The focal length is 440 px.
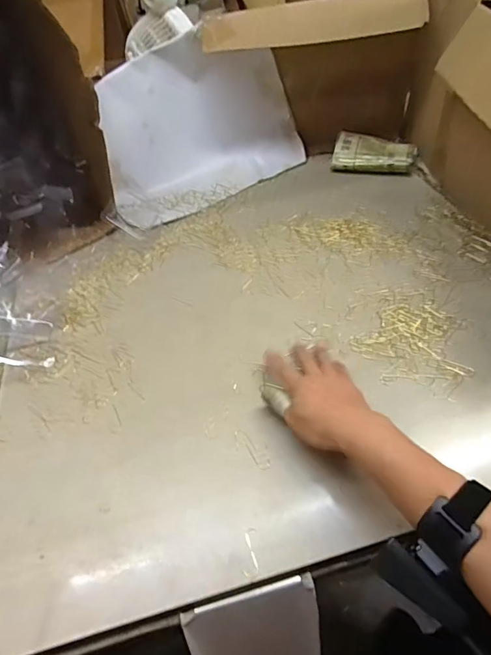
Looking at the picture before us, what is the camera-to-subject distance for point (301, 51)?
0.853 metres

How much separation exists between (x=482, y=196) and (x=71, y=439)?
692mm

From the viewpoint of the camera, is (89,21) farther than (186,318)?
Yes

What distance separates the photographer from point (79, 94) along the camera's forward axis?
65.4cm

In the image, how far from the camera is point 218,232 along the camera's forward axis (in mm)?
763

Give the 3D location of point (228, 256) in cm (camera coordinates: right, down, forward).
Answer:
(-2.7, -11.3, 70.7)

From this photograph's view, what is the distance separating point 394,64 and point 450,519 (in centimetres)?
81.3

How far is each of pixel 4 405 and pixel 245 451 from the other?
12.16 inches

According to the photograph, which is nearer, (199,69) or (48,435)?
(48,435)

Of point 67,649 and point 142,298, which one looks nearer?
point 67,649

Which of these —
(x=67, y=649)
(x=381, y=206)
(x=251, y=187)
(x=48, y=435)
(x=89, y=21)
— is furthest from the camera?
(x=89, y=21)

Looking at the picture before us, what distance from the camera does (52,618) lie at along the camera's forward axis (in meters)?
0.384

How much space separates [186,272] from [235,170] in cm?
30.9

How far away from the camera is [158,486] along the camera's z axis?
0.459 m

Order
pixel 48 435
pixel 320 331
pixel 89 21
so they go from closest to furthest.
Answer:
pixel 48 435 < pixel 320 331 < pixel 89 21

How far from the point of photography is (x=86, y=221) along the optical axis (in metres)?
0.797

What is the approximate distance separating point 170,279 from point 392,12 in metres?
0.557

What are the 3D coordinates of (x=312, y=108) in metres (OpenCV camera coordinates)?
(0.140, -0.459, 0.927)

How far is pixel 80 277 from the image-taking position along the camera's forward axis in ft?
2.325

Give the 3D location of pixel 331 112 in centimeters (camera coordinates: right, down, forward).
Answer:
(18.0, -44.8, 92.2)

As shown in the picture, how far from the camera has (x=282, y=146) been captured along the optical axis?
0.901 metres

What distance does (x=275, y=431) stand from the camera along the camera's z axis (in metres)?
0.485

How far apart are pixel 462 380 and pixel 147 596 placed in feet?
1.296
